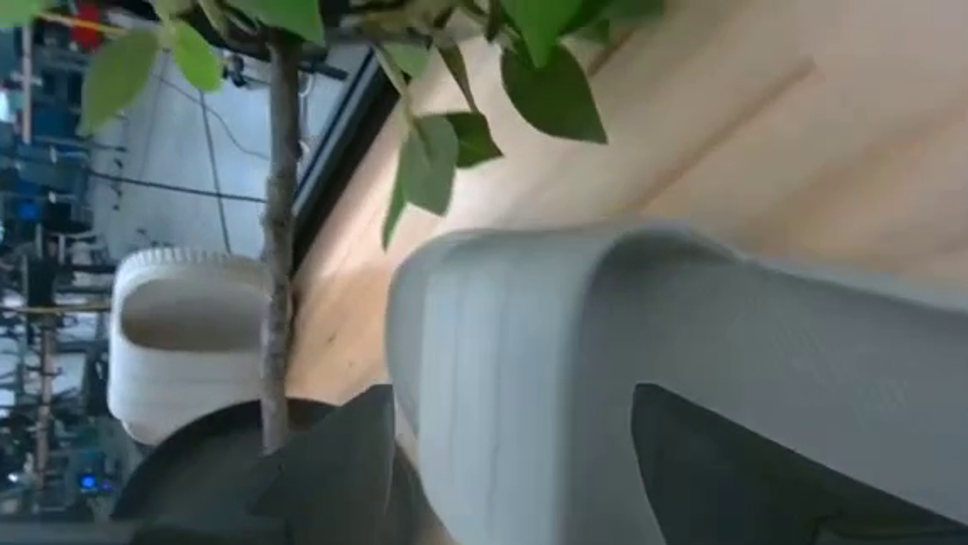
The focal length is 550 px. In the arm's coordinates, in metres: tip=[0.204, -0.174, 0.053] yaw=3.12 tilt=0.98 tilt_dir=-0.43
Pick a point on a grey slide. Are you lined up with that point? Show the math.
Grey slide: pixel (825, 379)
Going straight down, the gripper lands at: (544, 399)
Error right in the image ≈ 0.028 m
Error up in the image ≈ 0.002 m
Image right, in the arm's axes = (cos(yaw), sin(yaw)) = (cos(3.12), sin(3.12)) = (-1.000, 0.022)
Image up, in the arm's axes = (-sin(yaw), cos(yaw)) = (-0.022, -1.000)
Move = error right · image right + error up · image up = 0.028 · (-1.000, 0.022) + 0.002 · (-0.022, -1.000) = (-0.028, -0.001) m
New position = tip + move = (0.204, -0.174) + (-0.028, -0.001) = (0.176, -0.175) m
Distance to move = √((-0.028)² + (-0.001)²) = 0.028 m
Lined up (within 0.02 m)? 0.028 ≥ 0.02, so no
